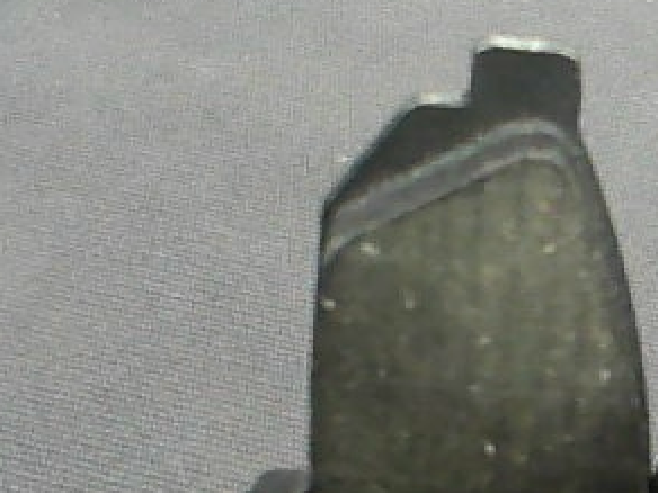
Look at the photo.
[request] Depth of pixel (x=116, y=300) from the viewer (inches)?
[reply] 15.2
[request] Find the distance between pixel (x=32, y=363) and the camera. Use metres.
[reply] 0.372
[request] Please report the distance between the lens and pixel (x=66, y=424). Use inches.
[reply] 14.0
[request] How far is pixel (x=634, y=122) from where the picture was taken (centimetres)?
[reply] 42.0
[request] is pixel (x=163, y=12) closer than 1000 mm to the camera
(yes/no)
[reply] Yes
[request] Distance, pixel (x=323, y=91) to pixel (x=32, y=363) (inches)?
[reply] 6.1
